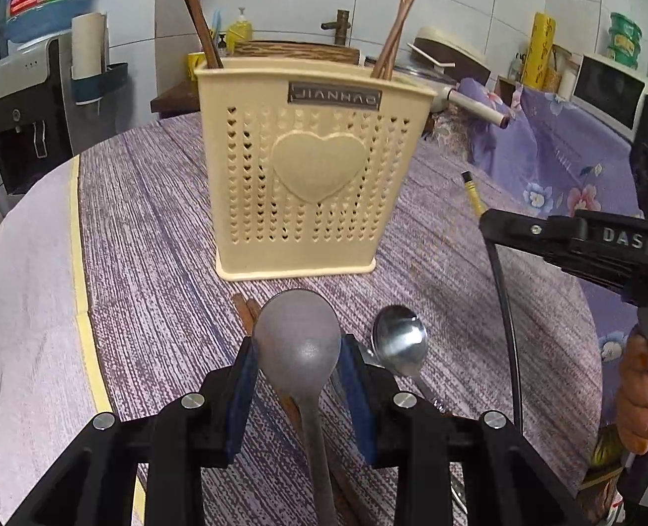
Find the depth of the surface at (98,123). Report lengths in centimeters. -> 61.4
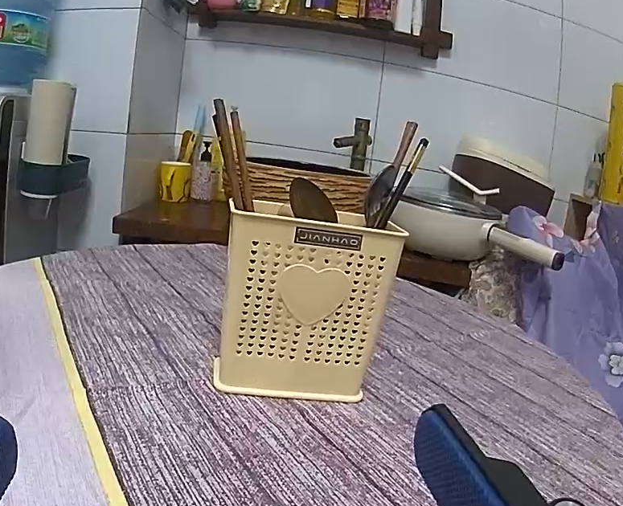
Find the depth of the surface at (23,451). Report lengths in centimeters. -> 25.8
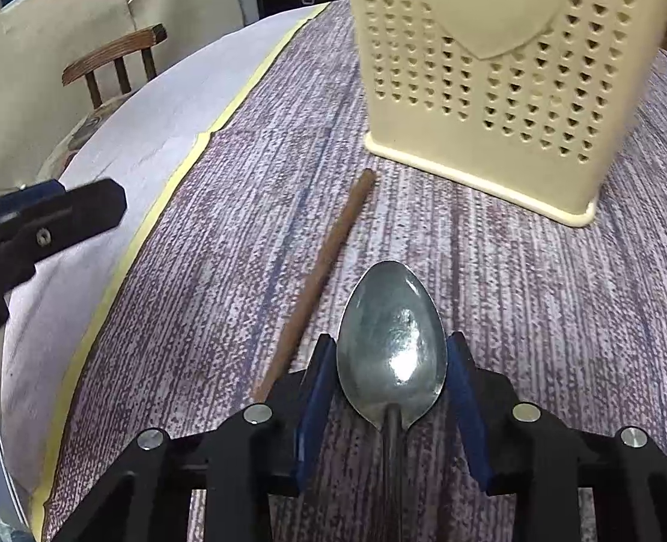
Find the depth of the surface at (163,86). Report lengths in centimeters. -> 32.6
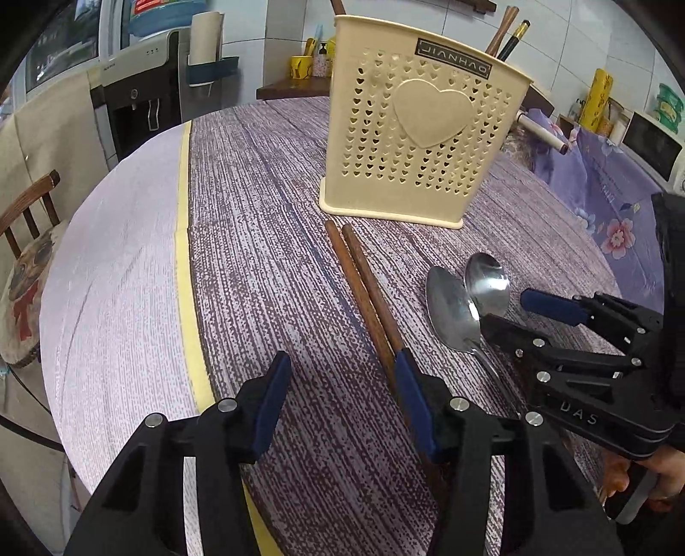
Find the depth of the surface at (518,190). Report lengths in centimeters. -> 32.1
